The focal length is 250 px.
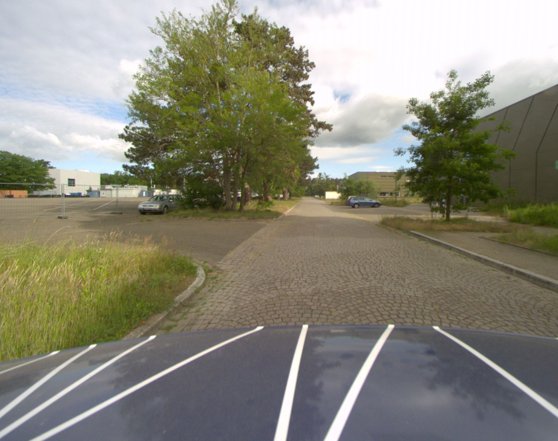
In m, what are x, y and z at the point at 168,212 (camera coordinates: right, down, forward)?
(-7.97, -0.66, 19.74)

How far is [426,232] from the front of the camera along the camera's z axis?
10019 millimetres

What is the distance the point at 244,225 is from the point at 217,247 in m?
5.57

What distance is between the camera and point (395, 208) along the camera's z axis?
2878 cm

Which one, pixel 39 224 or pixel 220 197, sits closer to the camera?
pixel 39 224

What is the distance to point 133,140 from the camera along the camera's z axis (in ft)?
73.6

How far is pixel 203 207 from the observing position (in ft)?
67.3

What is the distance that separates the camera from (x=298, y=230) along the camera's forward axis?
11.9m

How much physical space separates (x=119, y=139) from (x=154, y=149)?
9.73 ft

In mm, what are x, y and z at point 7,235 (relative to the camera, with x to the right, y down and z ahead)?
(-10184, 496, 10962)

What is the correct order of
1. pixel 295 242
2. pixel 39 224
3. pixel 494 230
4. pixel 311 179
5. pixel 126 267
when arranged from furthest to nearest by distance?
pixel 311 179 → pixel 39 224 → pixel 494 230 → pixel 295 242 → pixel 126 267

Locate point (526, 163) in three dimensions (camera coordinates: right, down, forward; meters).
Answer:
(21.81, -4.94, 19.75)

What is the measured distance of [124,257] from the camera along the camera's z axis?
5628 millimetres

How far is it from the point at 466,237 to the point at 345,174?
35.7m

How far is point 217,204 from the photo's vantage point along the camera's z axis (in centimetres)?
1902

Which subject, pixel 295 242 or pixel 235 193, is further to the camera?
pixel 235 193

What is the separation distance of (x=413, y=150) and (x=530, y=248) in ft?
22.9

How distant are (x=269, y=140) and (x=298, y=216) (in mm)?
7030

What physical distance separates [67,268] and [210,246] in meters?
4.16

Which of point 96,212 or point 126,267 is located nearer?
point 126,267

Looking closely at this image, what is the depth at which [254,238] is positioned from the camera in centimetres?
1021

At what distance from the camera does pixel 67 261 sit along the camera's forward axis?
474cm

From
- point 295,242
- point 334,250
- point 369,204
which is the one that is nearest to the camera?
point 334,250
